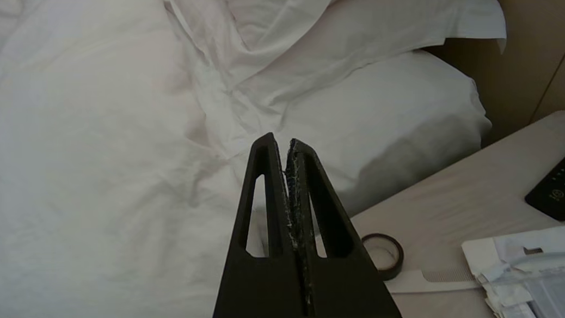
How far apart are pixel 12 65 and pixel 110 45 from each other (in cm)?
14.4

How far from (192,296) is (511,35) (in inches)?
23.32

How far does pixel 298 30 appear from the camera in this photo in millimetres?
477

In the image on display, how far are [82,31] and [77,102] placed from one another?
17.4 centimetres

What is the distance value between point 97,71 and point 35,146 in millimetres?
126

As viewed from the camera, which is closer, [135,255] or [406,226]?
[135,255]

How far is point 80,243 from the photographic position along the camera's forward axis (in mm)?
351

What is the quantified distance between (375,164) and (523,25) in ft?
1.006

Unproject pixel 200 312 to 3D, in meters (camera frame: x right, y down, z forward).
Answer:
(-0.087, 0.162, 0.362)

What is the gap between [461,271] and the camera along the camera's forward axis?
414 millimetres

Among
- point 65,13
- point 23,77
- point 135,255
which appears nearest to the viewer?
point 135,255

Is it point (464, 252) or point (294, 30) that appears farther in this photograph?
point (294, 30)

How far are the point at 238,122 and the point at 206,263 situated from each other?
8.07 inches

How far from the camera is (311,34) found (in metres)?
0.498

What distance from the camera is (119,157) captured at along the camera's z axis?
390mm

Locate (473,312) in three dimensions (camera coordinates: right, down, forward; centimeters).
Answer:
(20.4, 16.4, 38.7)

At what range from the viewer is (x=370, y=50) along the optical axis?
0.549 m

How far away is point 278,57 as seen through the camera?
0.490 meters

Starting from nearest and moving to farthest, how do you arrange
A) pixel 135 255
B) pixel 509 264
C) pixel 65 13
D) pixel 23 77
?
pixel 135 255
pixel 509 264
pixel 23 77
pixel 65 13

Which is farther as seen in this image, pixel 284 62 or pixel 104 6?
pixel 104 6

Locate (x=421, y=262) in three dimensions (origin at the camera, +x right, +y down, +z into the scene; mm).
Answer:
(163, 123, 426)

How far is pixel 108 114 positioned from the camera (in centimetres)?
41.2

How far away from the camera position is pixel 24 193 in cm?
36.7
